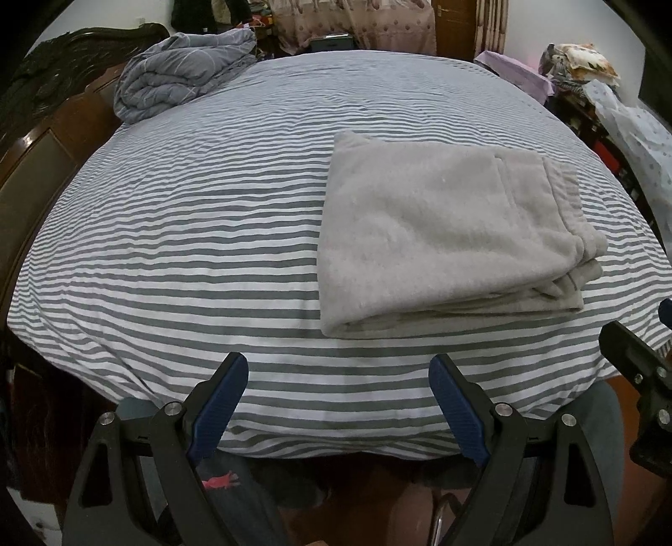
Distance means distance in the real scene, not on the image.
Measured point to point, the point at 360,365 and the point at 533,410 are 17.4 cm apart.
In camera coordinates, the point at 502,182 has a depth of 20.6 cm.
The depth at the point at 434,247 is 19.7 cm.
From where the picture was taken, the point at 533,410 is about 16.3 cm away.
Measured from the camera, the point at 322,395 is 19.1 cm away.
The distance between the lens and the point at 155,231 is 29.4 cm.
